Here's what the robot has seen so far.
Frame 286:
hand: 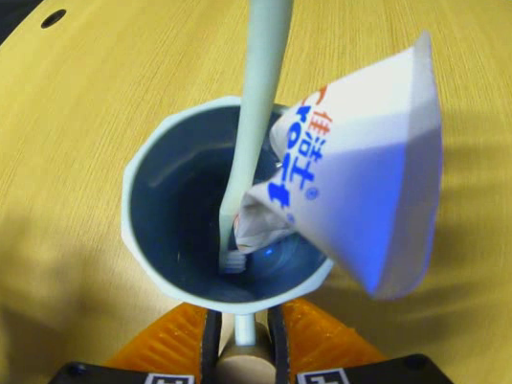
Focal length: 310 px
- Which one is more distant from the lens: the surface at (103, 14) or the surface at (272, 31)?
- the surface at (103, 14)
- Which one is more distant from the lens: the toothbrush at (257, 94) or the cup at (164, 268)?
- the cup
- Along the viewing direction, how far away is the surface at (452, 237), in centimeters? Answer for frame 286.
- 19.9 cm
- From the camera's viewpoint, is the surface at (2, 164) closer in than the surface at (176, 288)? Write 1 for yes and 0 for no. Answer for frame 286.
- 0
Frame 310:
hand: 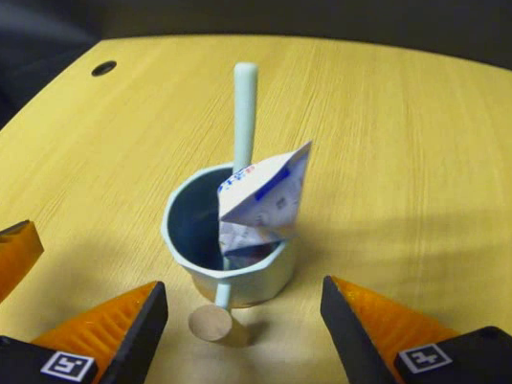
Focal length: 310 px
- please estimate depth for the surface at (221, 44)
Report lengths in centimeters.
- 52.9 cm
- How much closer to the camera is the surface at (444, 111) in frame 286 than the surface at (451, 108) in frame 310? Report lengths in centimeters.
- 14.8 cm
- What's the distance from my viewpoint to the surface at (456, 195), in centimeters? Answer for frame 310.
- 30.1 cm
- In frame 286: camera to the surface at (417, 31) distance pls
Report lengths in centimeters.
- 25.9 cm
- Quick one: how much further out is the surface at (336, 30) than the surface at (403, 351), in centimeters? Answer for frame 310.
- 36.9 cm
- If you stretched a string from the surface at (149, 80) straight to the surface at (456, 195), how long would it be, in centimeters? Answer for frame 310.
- 53.1 cm
